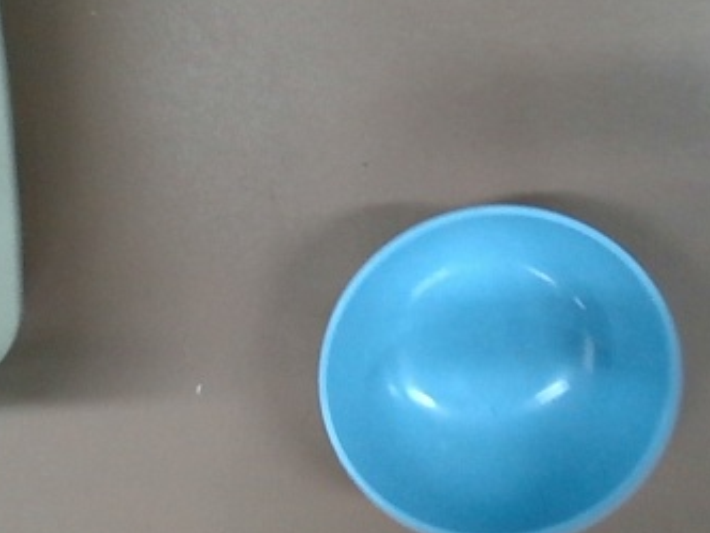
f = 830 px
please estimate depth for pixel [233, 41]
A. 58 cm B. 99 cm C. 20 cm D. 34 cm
D

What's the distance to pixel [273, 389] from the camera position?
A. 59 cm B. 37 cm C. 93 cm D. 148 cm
B

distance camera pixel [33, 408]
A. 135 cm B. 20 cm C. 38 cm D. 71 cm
C

